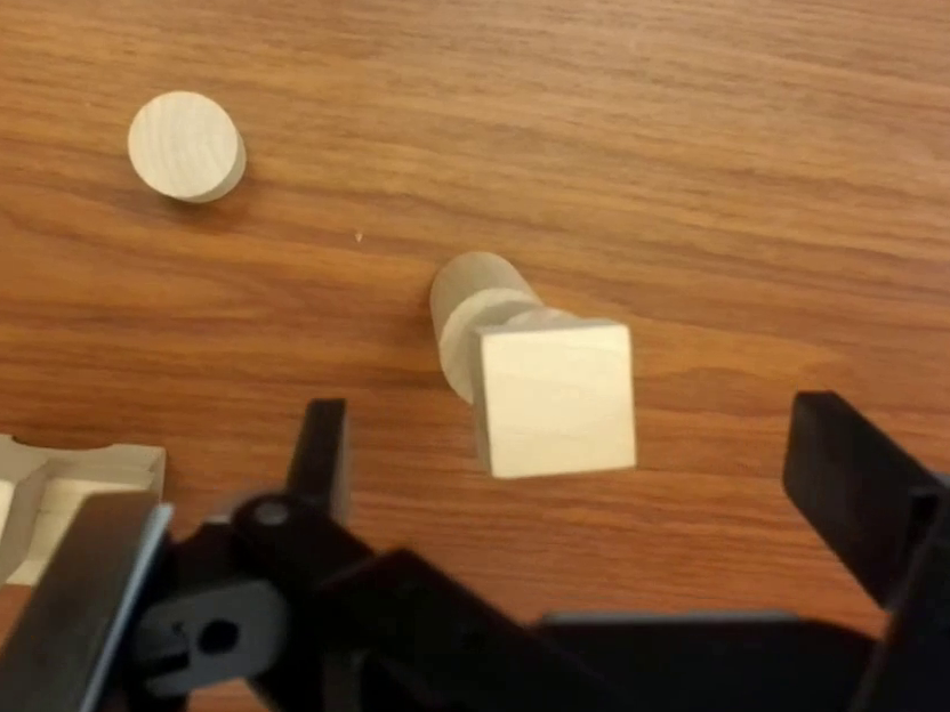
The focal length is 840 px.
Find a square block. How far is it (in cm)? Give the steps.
Pixel: (552, 366)
Edge pixels: (475, 401), (632, 393)
Size in the image = sqrt((632 - 475)**2 + (401 - 393)**2) = 157 px
Physical size ~ 3.4 cm
Depth = focal length * physical size / size in the image = 840 * 3.4 / 157 = 18.2 cm
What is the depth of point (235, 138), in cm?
23.1
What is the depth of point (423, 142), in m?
0.27
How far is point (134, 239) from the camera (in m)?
0.26
